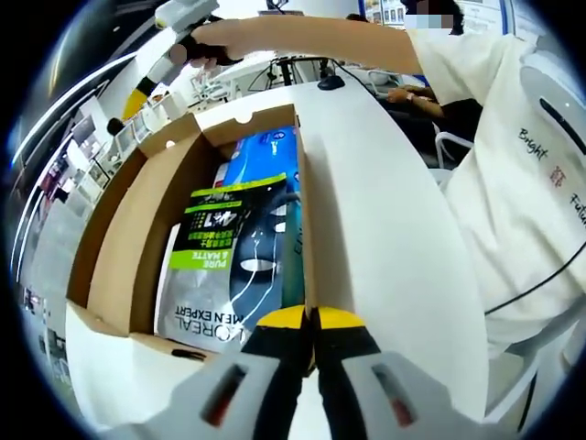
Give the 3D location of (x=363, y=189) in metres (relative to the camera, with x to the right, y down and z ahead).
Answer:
(0.074, -0.044, 0.246)

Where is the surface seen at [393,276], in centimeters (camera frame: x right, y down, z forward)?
(8.7, 5.5, 17.8)

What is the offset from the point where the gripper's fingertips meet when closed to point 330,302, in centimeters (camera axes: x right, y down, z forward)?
(2.5, 2.7, 5.1)

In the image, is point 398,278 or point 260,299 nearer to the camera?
point 260,299

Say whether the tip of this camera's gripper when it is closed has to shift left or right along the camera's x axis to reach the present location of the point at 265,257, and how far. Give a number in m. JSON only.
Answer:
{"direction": "left", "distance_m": 0.028}

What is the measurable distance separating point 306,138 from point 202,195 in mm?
222

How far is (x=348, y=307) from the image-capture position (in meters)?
0.17

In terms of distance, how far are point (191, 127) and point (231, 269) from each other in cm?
24.9

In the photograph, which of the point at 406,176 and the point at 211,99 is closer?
the point at 406,176

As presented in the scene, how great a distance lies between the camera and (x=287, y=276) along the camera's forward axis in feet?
0.42

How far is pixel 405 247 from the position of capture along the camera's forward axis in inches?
7.58

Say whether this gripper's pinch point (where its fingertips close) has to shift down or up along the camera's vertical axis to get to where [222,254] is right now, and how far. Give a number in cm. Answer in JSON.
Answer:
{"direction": "up", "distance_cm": 2.5}

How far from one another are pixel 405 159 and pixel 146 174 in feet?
1.40

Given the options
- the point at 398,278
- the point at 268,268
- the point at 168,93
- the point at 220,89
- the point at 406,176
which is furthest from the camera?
the point at 168,93

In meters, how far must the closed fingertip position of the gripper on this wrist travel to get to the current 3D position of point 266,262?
0.04

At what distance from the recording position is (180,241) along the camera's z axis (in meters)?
0.16

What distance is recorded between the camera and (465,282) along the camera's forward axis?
0.15 m

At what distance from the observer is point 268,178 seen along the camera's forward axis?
0.629 ft

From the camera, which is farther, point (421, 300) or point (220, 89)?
point (220, 89)

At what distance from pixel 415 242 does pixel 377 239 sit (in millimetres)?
45

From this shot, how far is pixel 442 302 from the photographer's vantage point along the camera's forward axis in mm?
150

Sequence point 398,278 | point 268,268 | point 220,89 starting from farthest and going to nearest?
point 220,89
point 398,278
point 268,268

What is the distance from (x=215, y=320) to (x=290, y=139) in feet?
0.71

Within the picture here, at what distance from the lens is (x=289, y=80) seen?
77.9 cm

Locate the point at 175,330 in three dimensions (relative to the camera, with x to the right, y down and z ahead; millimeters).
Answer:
(-107, 87, 110)

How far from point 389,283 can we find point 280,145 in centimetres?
20.4

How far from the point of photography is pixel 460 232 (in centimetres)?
18.7
